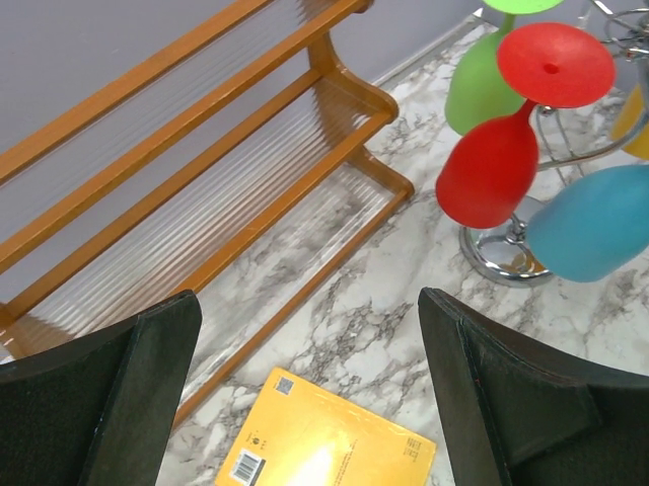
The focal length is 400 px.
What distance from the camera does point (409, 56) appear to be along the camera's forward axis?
0.778 metres

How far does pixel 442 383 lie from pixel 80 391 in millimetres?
96

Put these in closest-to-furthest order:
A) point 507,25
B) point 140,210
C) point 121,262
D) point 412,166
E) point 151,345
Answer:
1. point 151,345
2. point 507,25
3. point 140,210
4. point 121,262
5. point 412,166

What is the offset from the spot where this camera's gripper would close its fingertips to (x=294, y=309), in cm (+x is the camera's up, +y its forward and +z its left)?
(-6.6, 40.4, 3.9)

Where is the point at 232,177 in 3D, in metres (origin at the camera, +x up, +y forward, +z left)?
(0.110, 0.616, 0.148)

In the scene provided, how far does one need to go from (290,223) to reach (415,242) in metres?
0.194

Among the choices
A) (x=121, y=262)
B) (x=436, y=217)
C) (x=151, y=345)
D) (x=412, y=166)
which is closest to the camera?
(x=151, y=345)

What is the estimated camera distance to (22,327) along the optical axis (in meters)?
0.408

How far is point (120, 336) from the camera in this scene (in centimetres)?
9.5

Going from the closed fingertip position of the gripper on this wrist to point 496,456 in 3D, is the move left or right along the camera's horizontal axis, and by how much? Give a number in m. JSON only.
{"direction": "right", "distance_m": 0.043}

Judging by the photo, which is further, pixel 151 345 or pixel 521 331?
pixel 521 331

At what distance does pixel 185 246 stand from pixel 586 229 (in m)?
0.494

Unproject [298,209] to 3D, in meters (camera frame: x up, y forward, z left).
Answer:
(0.063, 0.635, 0.047)

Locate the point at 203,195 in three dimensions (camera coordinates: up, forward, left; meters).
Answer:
(0.076, 0.576, 0.181)

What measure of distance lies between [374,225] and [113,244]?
0.343m

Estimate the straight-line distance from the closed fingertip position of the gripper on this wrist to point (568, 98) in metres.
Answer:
0.216

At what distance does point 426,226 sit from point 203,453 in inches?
16.91

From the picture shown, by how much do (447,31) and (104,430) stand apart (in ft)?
3.012

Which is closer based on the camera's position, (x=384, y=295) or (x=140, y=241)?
(x=140, y=241)

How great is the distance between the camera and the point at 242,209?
62.3cm

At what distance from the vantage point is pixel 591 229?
312 mm

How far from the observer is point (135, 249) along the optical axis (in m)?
0.499

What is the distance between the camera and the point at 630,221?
11.58 inches

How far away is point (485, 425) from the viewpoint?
9.0 cm

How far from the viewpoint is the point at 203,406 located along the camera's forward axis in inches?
19.94

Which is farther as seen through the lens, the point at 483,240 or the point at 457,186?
the point at 483,240

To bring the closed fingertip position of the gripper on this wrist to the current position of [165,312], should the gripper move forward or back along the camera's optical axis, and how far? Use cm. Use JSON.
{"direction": "back", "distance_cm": 3.1}
